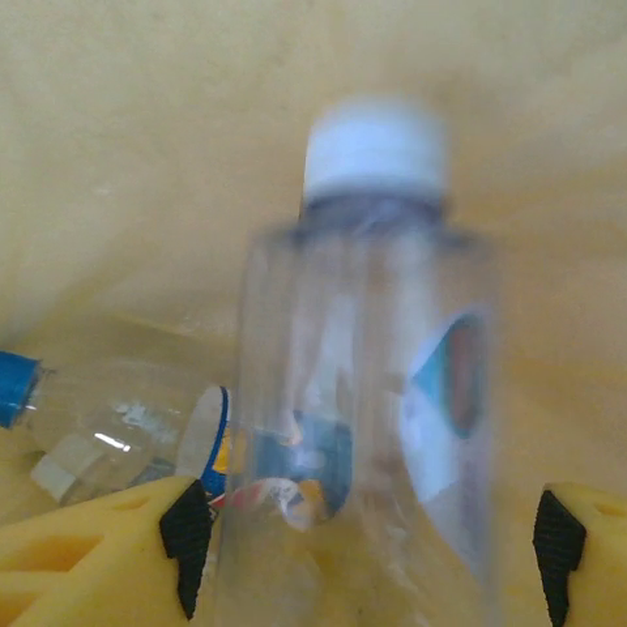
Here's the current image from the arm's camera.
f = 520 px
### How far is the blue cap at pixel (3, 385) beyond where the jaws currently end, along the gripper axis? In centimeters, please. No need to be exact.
About 10cm.

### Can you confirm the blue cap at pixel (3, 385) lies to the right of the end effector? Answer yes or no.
No.

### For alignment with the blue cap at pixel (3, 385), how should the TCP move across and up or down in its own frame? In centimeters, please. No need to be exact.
Left: 15cm, down: 4cm.

